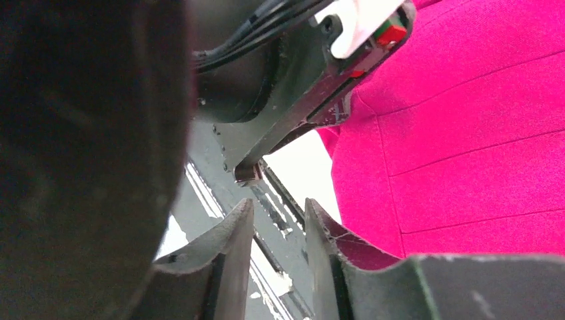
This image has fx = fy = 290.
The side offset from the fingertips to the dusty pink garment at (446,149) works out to 10.9 cm to the right.
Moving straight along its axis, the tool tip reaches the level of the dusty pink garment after 4.2 cm.
